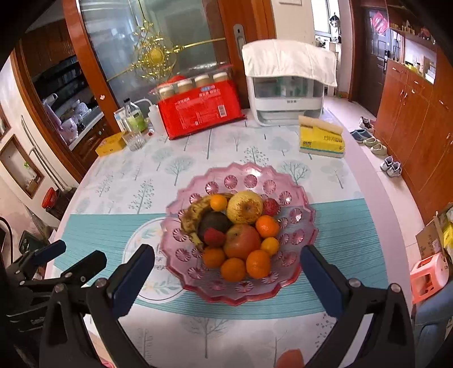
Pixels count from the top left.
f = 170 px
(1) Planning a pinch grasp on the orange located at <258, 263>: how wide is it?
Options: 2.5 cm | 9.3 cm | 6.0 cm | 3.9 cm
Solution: 3.9 cm
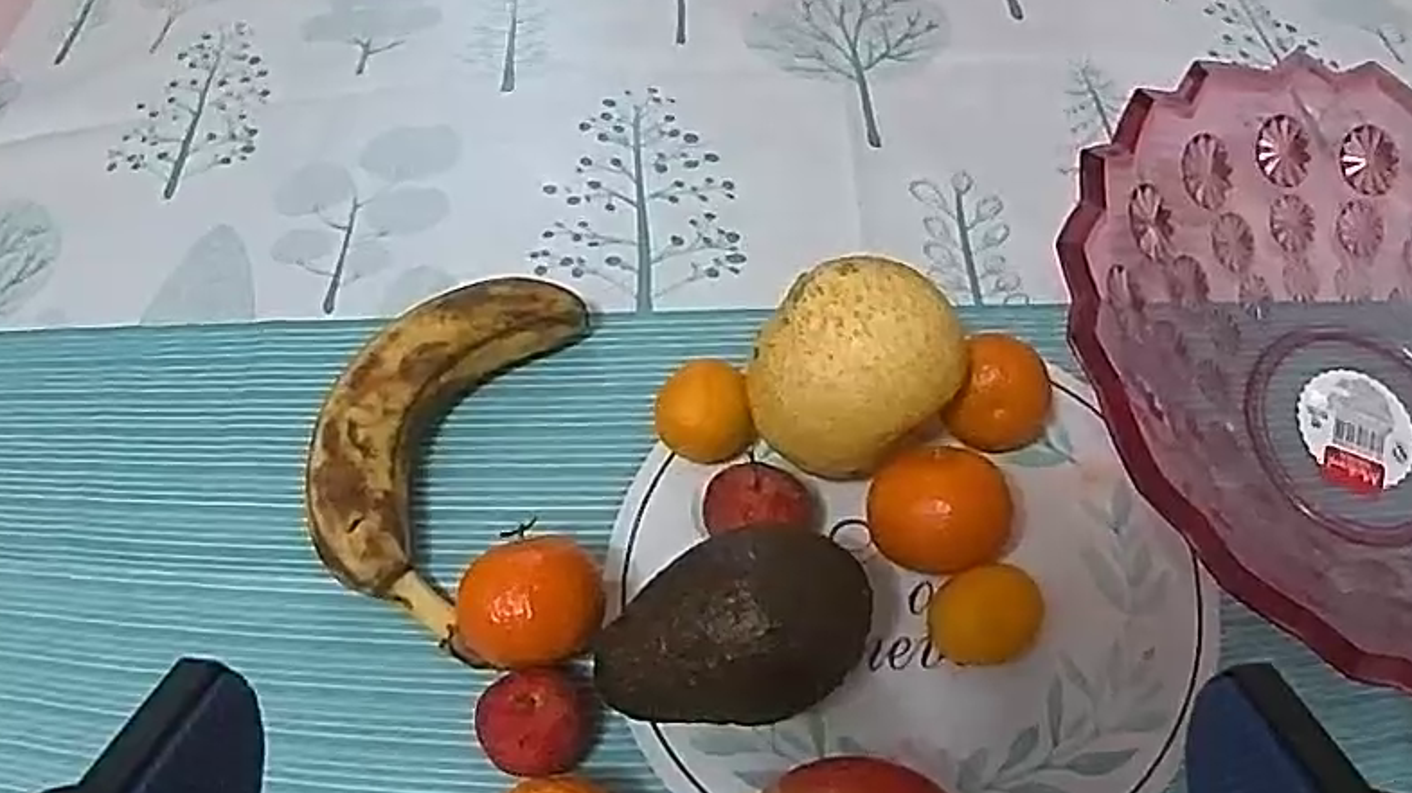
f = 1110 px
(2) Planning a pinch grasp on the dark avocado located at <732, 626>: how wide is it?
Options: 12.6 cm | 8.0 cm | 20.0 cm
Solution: 8.0 cm
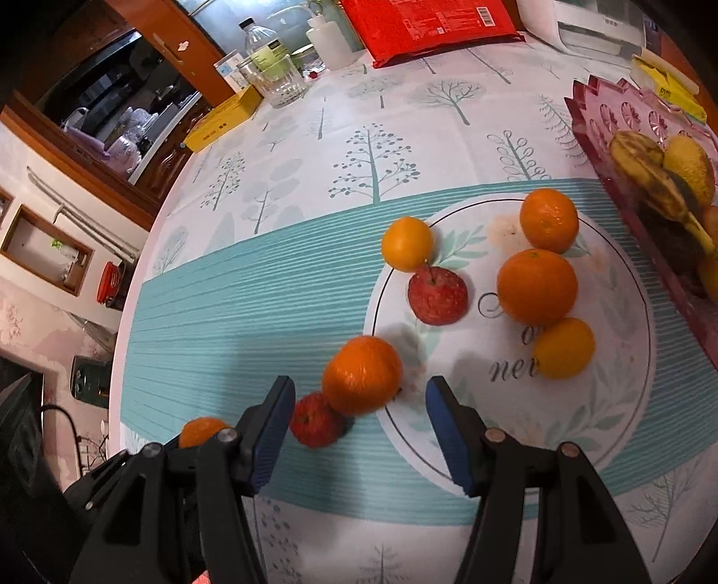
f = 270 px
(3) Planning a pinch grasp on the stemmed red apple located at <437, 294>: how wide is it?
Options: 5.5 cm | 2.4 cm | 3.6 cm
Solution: 3.6 cm
